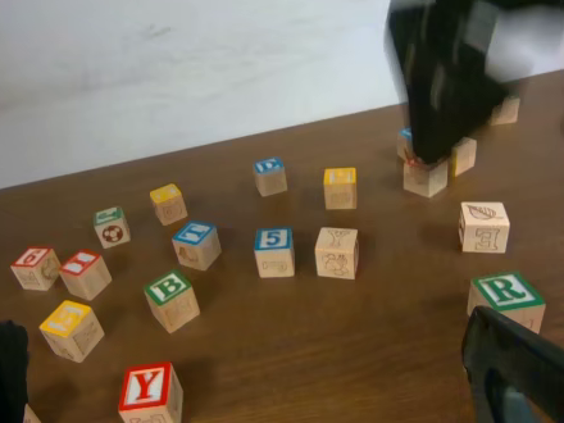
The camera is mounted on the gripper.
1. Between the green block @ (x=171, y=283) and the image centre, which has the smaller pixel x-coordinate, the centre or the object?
The object
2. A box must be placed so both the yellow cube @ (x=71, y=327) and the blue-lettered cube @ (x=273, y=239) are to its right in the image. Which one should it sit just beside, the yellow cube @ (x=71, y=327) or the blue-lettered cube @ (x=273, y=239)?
The yellow cube
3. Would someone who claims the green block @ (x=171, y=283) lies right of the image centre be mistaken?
Yes
